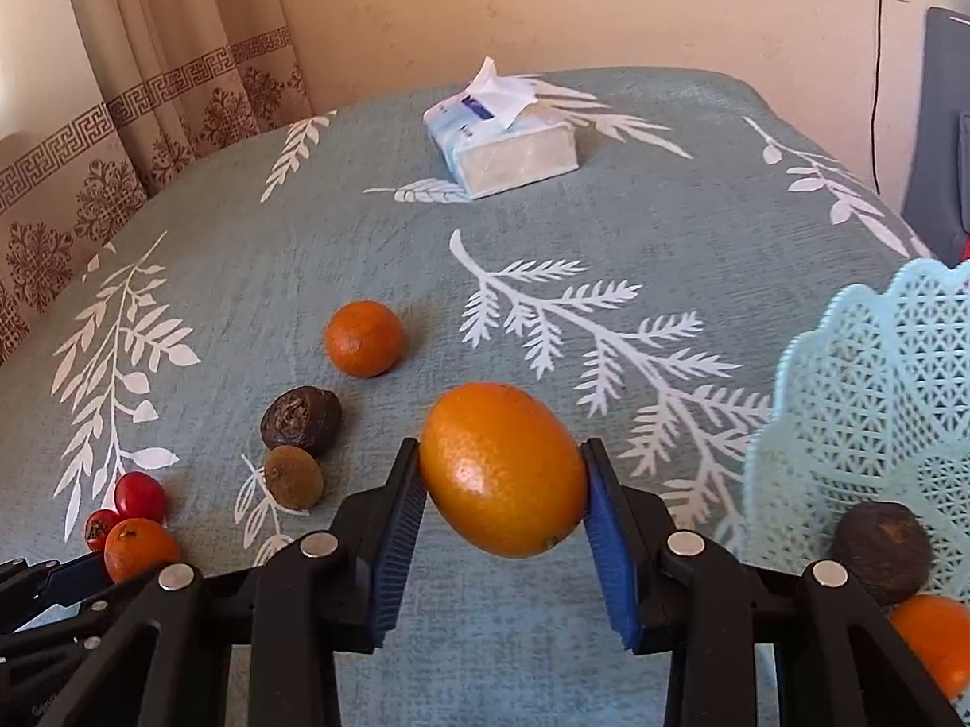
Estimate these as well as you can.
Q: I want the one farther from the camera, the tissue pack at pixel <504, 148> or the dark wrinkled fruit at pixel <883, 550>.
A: tissue pack
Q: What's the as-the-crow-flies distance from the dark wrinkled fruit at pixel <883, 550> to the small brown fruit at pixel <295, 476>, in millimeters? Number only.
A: 219
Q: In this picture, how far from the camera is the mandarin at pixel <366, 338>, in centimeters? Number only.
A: 23.0
